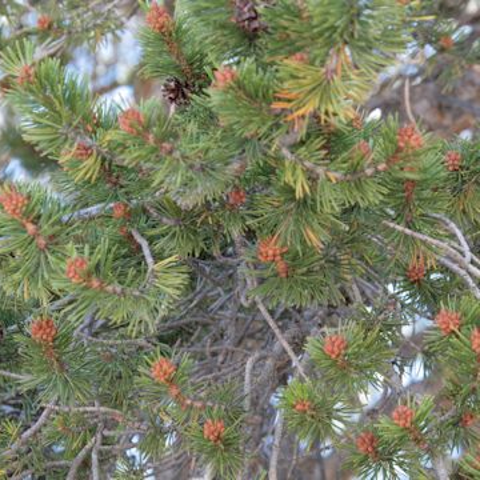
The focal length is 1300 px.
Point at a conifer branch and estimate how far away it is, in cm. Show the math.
Position in the image: (328, 172)
Edges: (284, 158), (384, 171)
Size in the image = √((384 − 284)² + (171 − 158)²) = 101 px
True size ≈ 8.7 cm
Distance from the camera = focal length × true size / size in the image = 1300 × 8.7 / 101 = 112.0 cm
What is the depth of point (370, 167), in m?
1.131
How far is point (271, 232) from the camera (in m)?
1.226
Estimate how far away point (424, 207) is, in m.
1.230
